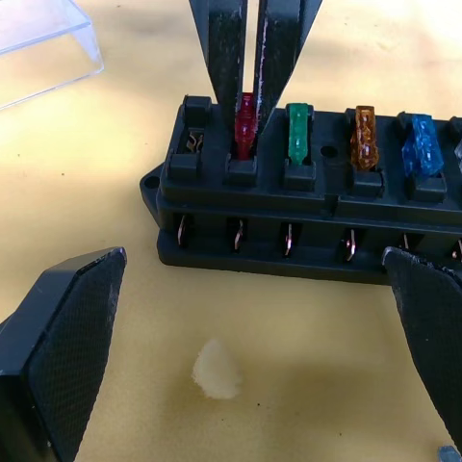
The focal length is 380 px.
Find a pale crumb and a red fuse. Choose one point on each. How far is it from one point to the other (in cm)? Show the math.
Pale crumb: at (216, 372), depth ≈ 10.3 cm
Red fuse: at (245, 124), depth ≈ 10.0 cm
Gap across the image ≈ 6.7 cm
Depth gap = 10.3 - 10.0 = 0.3 cm
Total distance = sqrt(gap across the image^2 + depth gap^2) = sqrt(6.7^2 + 0.3^2) = 6.7 cm
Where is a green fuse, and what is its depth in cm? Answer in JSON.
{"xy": [297, 110], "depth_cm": 10.8}
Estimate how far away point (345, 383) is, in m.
0.10
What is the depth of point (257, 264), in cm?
11.0
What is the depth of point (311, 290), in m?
0.12
